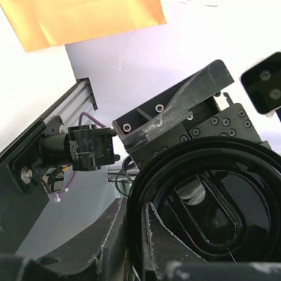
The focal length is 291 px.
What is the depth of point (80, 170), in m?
0.508
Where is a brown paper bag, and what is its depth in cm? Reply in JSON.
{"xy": [79, 15], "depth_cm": 48.3}
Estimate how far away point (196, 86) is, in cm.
21.6
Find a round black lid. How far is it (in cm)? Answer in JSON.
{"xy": [226, 207], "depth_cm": 14.6}
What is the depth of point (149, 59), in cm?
73.4
